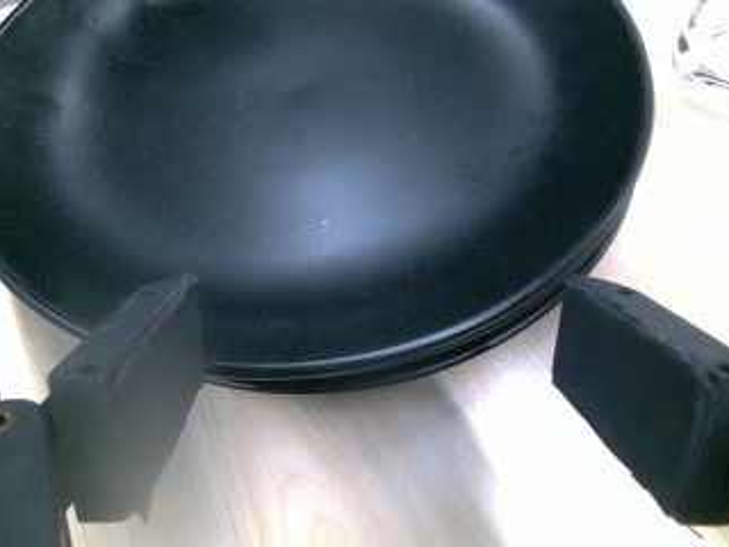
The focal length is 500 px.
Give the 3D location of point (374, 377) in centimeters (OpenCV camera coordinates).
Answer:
(0.2, 2.4, 11.7)

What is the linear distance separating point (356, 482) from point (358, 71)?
0.148 metres

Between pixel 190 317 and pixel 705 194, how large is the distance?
0.599 ft

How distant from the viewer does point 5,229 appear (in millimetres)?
146

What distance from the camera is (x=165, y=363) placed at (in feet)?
0.252

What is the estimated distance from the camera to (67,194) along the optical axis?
6.44 inches

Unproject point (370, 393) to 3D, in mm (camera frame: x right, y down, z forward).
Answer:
(2, 37, 153)

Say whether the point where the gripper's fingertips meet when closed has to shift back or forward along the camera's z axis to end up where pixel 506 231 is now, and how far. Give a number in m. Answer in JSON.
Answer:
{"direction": "forward", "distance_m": 0.026}

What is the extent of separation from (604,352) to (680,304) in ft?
0.328

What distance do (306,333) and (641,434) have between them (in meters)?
0.071

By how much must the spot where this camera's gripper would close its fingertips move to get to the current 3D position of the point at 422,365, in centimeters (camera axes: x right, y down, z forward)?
(1.2, 1.5, 0.4)

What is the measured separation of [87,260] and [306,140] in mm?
85

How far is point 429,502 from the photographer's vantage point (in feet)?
0.450

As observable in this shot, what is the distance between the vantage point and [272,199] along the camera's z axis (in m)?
0.170

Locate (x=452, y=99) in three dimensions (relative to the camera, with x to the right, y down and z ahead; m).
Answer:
(0.032, -0.064, 0.184)

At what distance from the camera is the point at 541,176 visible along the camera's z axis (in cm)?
15.6

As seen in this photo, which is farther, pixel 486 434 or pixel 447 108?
pixel 447 108

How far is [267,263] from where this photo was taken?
155 mm

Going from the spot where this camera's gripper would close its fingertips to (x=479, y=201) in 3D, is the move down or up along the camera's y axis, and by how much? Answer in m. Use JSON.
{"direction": "up", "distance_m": 0.029}

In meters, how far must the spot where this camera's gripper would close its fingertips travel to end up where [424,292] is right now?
0.019

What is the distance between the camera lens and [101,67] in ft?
0.612

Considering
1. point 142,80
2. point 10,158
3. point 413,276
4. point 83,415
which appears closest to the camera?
point 83,415

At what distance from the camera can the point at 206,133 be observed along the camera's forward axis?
0.183 meters

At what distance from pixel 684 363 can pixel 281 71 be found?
6.86 inches

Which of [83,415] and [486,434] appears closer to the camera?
[83,415]

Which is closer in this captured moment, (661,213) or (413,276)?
(413,276)

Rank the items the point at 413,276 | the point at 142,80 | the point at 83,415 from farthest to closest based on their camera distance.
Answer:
the point at 142,80 → the point at 413,276 → the point at 83,415
